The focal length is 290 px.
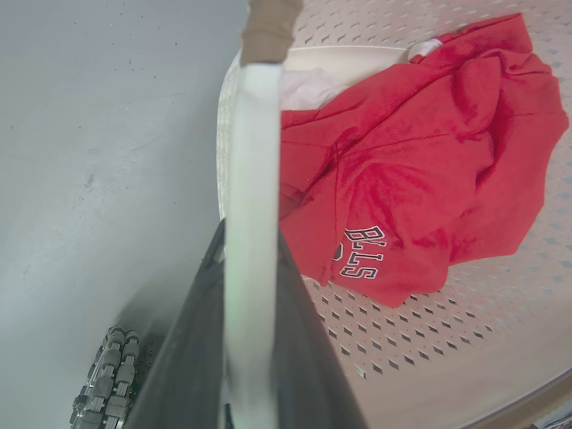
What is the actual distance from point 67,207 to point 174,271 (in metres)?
0.191

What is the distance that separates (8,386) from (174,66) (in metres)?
0.552

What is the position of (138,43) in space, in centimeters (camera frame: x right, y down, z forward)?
(-20.6, -24.0, 37.8)

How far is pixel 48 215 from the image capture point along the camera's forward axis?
393 millimetres

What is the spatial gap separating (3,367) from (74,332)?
0.119 meters

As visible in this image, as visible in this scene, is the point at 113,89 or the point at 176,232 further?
the point at 176,232

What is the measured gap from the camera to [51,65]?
35.1 cm

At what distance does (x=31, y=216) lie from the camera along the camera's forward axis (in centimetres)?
38.6

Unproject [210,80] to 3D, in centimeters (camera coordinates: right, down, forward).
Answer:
(-11.2, -19.8, 41.3)

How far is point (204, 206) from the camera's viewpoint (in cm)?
46.2

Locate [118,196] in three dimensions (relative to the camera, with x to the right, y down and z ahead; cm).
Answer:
(-25.5, -2.7, 41.7)

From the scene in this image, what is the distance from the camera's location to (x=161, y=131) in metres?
0.415

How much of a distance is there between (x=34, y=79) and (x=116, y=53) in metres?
0.117

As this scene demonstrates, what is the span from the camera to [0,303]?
1.307ft

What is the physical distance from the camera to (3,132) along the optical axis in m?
0.351

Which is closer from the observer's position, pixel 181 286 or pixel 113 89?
pixel 113 89

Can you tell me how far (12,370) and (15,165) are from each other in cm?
32.6

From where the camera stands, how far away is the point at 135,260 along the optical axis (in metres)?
0.450

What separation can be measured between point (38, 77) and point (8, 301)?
1.119 ft

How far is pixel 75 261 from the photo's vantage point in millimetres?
420
